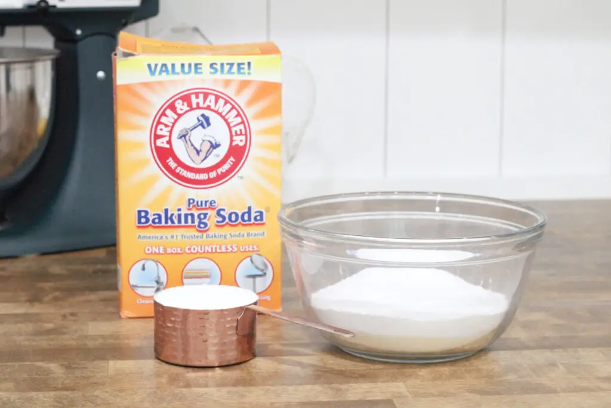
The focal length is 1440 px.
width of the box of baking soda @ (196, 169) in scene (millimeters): 130
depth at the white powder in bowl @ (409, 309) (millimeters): 1039
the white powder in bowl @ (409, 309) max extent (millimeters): 141
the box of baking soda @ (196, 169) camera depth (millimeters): 1156
